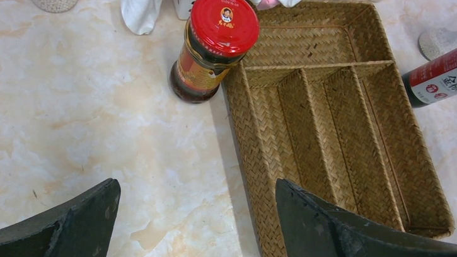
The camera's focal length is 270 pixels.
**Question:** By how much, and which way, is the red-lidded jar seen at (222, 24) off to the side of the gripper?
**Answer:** 1 inch right.

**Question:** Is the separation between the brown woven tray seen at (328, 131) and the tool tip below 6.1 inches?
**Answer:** No.

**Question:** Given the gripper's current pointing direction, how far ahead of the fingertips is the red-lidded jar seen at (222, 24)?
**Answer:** Around 6 inches.

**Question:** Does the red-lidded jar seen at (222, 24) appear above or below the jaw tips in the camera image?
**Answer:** The red-lidded jar seen at (222, 24) appears above the jaw tips in the camera image.

